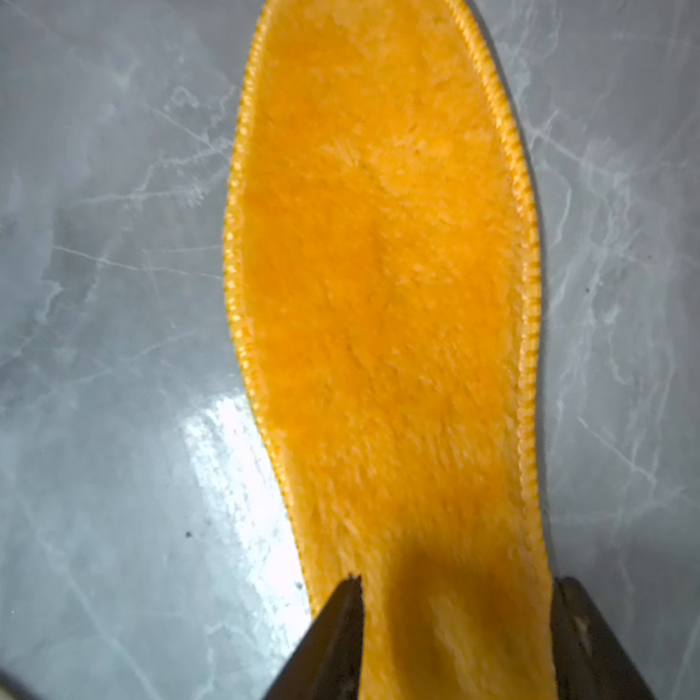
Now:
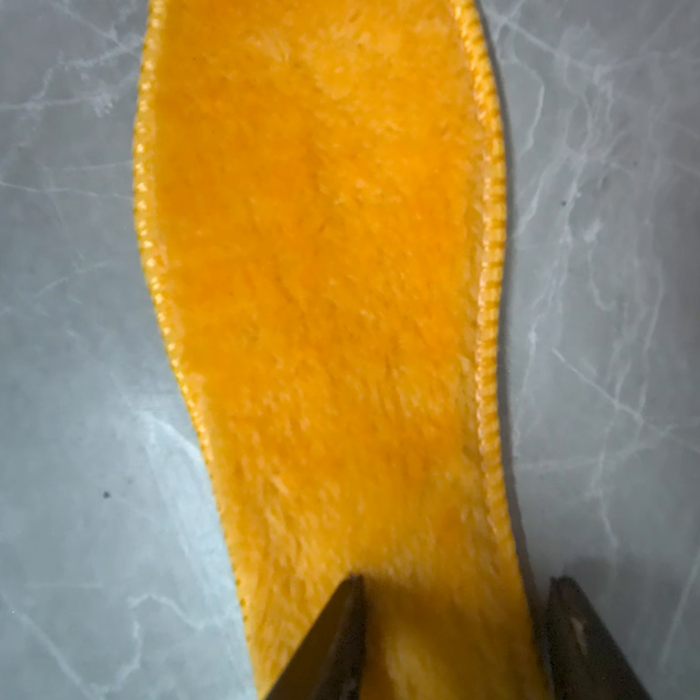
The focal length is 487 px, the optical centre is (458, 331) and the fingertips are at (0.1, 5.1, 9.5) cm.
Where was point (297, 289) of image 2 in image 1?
[366, 357]
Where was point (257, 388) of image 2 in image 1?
[332, 442]
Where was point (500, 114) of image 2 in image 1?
[535, 208]
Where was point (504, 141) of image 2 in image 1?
[539, 231]
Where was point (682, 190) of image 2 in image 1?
[690, 281]
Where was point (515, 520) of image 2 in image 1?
[551, 558]
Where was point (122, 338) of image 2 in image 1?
[205, 397]
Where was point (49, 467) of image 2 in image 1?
[140, 508]
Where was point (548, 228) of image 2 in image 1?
[574, 311]
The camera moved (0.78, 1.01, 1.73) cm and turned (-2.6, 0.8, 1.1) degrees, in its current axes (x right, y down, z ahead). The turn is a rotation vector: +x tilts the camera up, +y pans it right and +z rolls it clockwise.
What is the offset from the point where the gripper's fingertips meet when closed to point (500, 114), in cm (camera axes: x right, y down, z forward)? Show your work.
Match in image 1: (535, 208)
Lens distortion: small
Corrected for the turn = (535, 208) rotated by (2.6, -0.8, -1.1) degrees = (526, 183)
Shift in y = 183 − 114 = 69 px
Pixels from centre = 183 − 331 = -148 px
Depth = (focal length × move down − pixels from centre × move ahead) / shift = (487 × 1.01 − (-148) × 1.73) / 69 = (491.87 − (-256.04)) / 69 = 747.91 / 69 = 10.8 cm
Right of the camera ≈ 0.9 cm
Down from the camera ≈ -4.5 cm
From the fingertips = (right, down, depth) − fingertips = (0.9, -4.5, 10.8) − (0.1, 5.1, 9.5) = (0.8, -9.6, 1.3) cm
Between the fingers? no
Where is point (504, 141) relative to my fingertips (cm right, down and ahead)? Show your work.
Match in image 1: (539, 231)
Lens distortion: small
Corrected for the turn = (539, 231) rotated by (2.6, -0.8, -1.1) degrees = (531, 206)
Shift in y = 206 − 141 = 65 px
Pixels from centre = 206 − 331 = -125 px
Depth = (focal length × move down − pixels from centre × move ahead) / shift = (487 × 1.01 − (-125) × 1.73) / 65 = (491.87 − (-216.25)) / 65 = 708.12 / 65 = 10.9 cm
Right of the camera ≈ 1.0 cm
Down from the camera ≈ -4.0 cm
From the fingertips = (right, down, depth) − fingertips = (1.0, -4.0, 10.9) − (0.1, 5.1, 9.5) = (0.9, -9.1, 1.4) cm
Between the fingers? no
